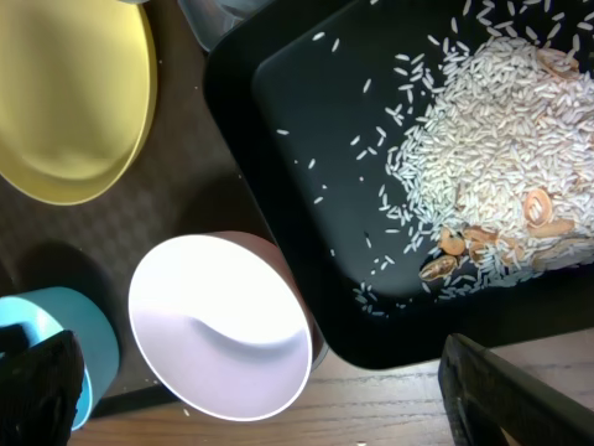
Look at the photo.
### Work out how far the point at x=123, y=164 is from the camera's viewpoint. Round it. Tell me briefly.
The depth is 10 inches.

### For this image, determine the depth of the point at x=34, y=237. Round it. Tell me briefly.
It's roughly 13 inches from the lens.

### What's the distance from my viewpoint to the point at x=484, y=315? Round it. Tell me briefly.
Roughly 9 inches.

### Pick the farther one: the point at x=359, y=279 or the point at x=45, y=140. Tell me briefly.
The point at x=45, y=140 is further.

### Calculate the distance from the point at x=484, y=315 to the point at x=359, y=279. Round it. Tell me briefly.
3 inches or so.

